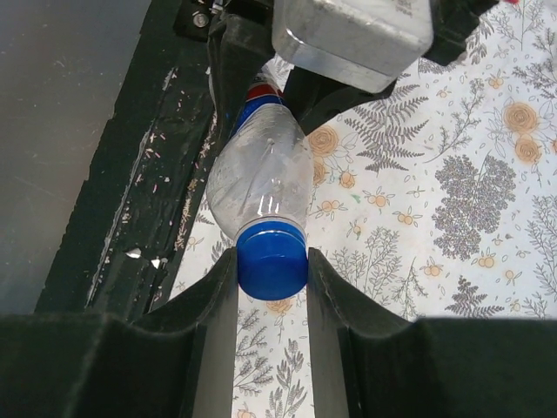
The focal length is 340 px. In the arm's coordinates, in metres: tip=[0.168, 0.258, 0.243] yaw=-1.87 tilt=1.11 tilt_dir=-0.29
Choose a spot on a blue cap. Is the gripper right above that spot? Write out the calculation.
Blue cap: at (271, 246)
Spot straight below the gripper: (275, 256)
Offset right in the picture ≈ -0.002 m
Offset up in the picture ≈ 0.003 m
Picture right, in the arm's axes = (cos(yaw), sin(yaw)) = (cos(-1.87), sin(-1.87)) = (-0.295, -0.956)
Picture up, in the arm's axes = (-sin(yaw), cos(yaw)) = (0.956, -0.295)
Move = offset right · picture right + offset up · picture up = -0.002 · (-0.295, -0.956) + 0.003 · (0.956, -0.295) = (0.003, 0.001) m
New position = tip + move = (0.168, 0.258) + (0.003, 0.001) = (0.171, 0.259) m
Distance to move = √(0.003² + 0.001²) = 0.003 m
Lined up (within 0.02 m)? 0.003 < 0.02, so yes
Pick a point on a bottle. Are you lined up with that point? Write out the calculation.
Bottle: at (262, 173)
Spot straight below the gripper: (275, 256)
Offset right in the picture ≈ -0.007 m
Offset up in the picture ≈ 0.040 m
Picture right, in the arm's axes = (cos(yaw), sin(yaw)) = (cos(-1.87), sin(-1.87)) = (-0.295, -0.956)
Picture up, in the arm's axes = (-sin(yaw), cos(yaw)) = (0.956, -0.295)
Move = offset right · picture right + offset up · picture up = -0.007 · (-0.295, -0.956) + 0.040 · (0.956, -0.295) = (0.040, -0.005) m
New position = tip + move = (0.168, 0.258) + (0.040, -0.005) = (0.208, 0.253) m
Distance to move = √(0.040² + (-0.005)²) = 0.040 m
Lined up (within 0.02 m)? 0.040 ≥ 0.02, so no
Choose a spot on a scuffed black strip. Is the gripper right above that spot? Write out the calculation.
Scuffed black strip: at (99, 232)
Spot straight below the gripper: (275, 256)
Offset right in the picture ≈ -0.206 m
Offset up in the picture ≈ 0.053 m
Picture right, in the arm's axes = (cos(yaw), sin(yaw)) = (cos(-1.87), sin(-1.87)) = (-0.295, -0.956)
Picture up, in the arm's axes = (-sin(yaw), cos(yaw)) = (0.956, -0.295)
Move = offset right · picture right + offset up · picture up = -0.206 · (-0.295, -0.956) + 0.053 · (0.956, -0.295) = (0.111, 0.181) m
New position = tip + move = (0.168, 0.258) + (0.111, 0.181) = (0.279, 0.439) m
Distance to move = √(0.111² + 0.181²) = 0.212 m
Lined up (within 0.02 m)? 0.212 ≥ 0.02, so no
